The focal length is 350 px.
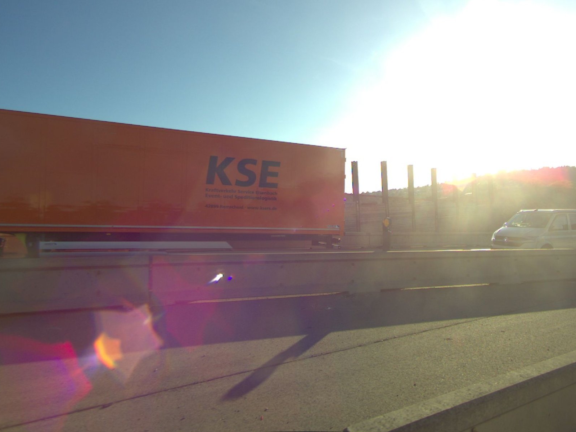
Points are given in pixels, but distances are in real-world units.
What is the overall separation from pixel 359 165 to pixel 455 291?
7.09m

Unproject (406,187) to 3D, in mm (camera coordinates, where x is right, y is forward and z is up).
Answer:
(10208, 30004, 2352)

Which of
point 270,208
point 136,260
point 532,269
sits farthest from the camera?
point 270,208

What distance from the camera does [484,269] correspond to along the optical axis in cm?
821

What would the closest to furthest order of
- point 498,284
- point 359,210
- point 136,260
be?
point 136,260 < point 498,284 < point 359,210

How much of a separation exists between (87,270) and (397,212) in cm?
2643

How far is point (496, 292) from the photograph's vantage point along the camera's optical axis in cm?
715

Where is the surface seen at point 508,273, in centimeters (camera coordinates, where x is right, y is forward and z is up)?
(546, 843, -135)

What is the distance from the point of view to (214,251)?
21.1ft

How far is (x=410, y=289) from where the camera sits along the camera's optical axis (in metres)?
7.30

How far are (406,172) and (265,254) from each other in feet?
85.6

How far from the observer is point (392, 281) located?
290 inches

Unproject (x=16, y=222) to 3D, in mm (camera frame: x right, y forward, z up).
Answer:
(-7155, 9826, -162)

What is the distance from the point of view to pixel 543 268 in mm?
8808

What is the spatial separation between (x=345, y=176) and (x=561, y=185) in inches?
1666

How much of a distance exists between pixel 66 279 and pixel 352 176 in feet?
32.2

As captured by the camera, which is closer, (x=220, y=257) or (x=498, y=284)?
(x=220, y=257)

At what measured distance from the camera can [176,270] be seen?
617 cm

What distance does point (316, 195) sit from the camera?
12.7 m

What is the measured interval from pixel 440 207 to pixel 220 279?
2985 cm

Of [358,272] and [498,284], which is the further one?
[498,284]

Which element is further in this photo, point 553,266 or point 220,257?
point 553,266

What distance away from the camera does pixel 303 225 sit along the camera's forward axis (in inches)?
494
